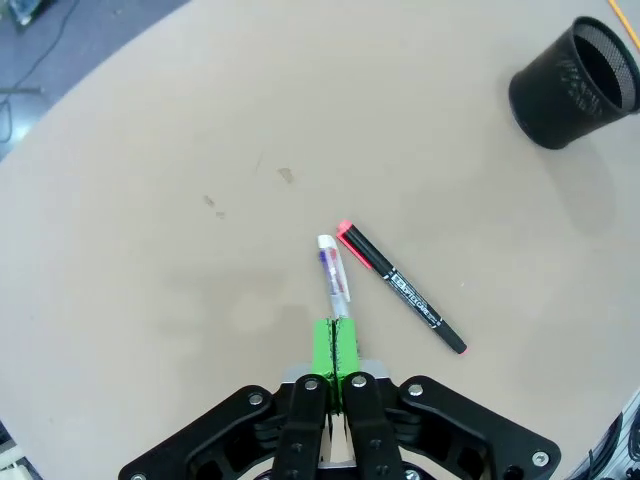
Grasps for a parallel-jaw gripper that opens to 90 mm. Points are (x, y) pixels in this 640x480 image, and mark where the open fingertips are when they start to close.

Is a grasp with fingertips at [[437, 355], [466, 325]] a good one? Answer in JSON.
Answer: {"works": false, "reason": "off_balance"}

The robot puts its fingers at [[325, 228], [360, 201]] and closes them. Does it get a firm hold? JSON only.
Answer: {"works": false, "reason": "slips"}

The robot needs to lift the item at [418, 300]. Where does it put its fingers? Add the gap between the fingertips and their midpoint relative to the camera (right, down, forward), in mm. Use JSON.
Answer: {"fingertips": [[389, 306], [419, 274]], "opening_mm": 32, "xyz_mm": [61, 33, 254]}

